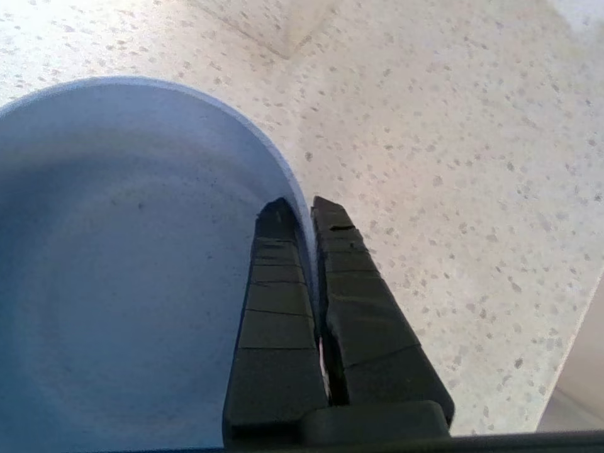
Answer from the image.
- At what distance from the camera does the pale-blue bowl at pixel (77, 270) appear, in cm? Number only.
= 14.7
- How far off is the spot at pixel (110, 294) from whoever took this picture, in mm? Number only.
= 148
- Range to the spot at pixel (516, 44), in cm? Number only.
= 21.9
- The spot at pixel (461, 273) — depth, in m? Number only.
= 0.169
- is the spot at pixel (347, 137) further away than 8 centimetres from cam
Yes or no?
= Yes.
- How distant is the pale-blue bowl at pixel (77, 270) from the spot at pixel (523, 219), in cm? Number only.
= 18.4
